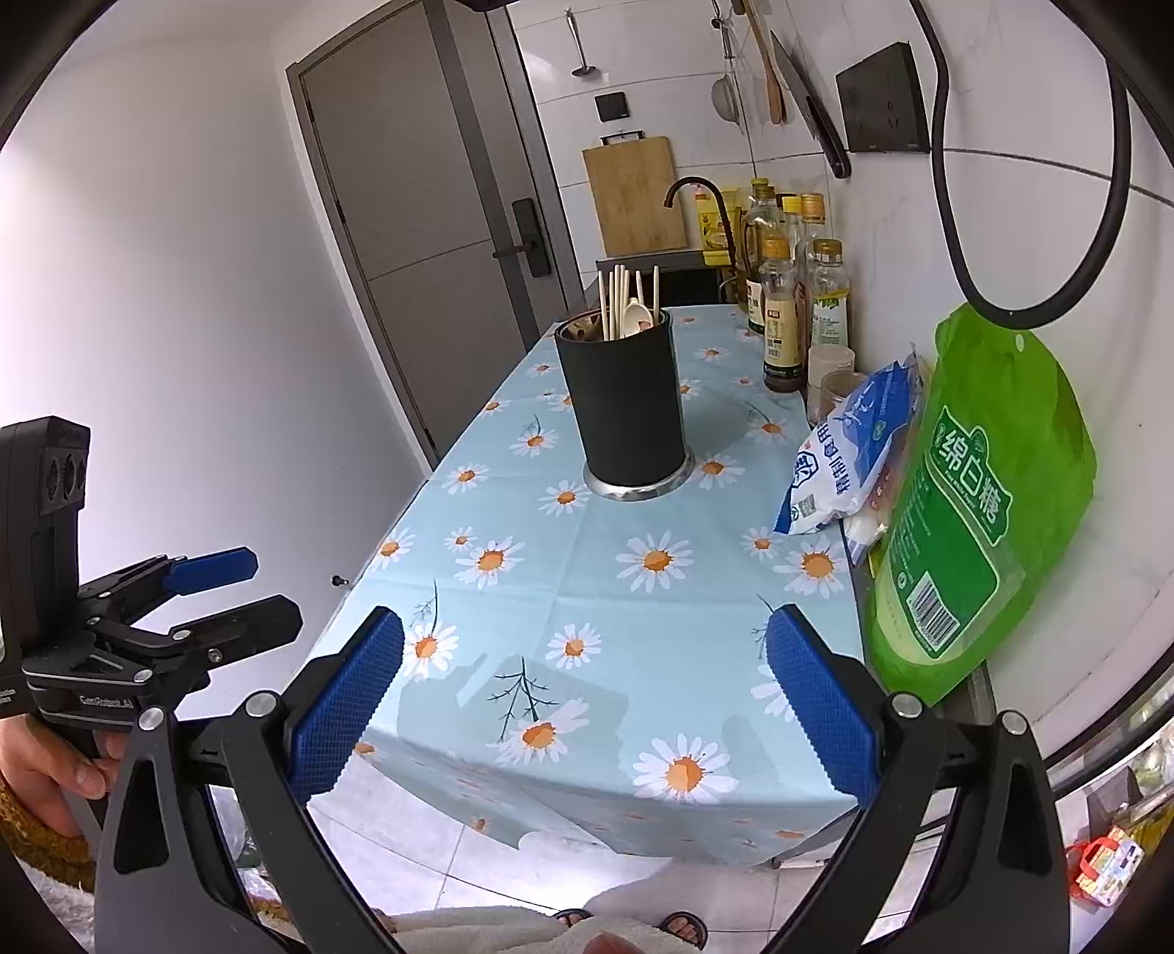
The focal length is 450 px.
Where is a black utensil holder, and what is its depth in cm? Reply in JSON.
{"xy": [625, 385], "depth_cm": 37.7}
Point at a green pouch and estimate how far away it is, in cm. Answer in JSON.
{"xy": [955, 534], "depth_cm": 17.6}
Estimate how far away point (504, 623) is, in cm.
35.4
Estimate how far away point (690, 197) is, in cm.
109.5
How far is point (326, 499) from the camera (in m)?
1.555
